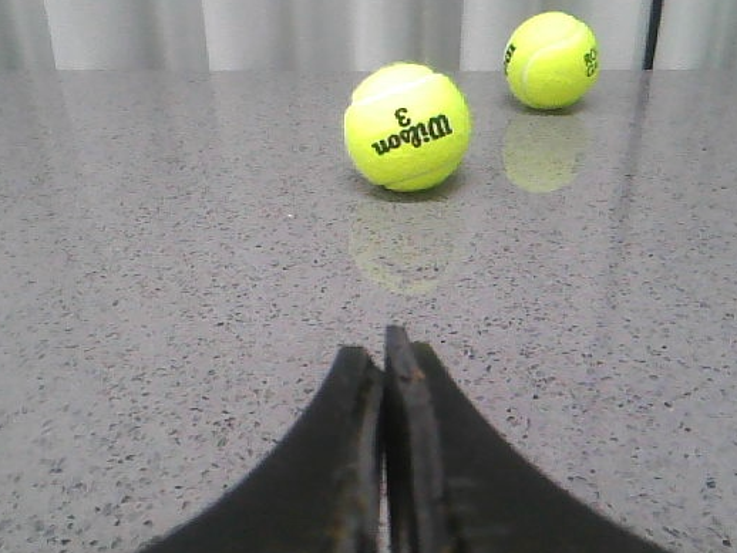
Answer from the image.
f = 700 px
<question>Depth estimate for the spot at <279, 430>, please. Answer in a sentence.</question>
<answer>The depth is 22.9 cm.</answer>
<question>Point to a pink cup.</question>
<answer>I can't tell, because I don't see any pink cup.</answer>
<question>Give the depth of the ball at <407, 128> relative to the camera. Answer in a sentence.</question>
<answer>It's about 35.9 cm away.</answer>
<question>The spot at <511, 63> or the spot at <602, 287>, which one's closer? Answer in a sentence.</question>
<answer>The spot at <602, 287> sits closer.</answer>
